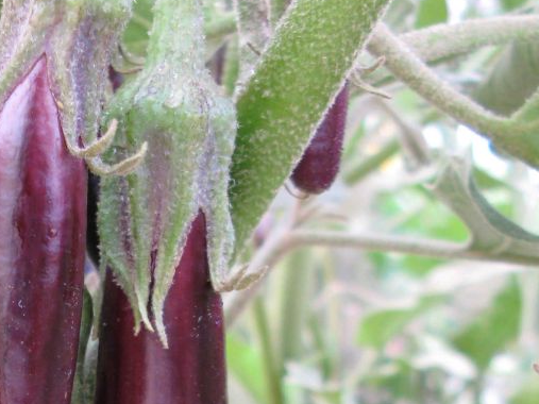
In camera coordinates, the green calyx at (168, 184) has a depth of 347mm.
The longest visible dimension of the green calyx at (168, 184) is 48mm.
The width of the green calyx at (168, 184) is 22mm.
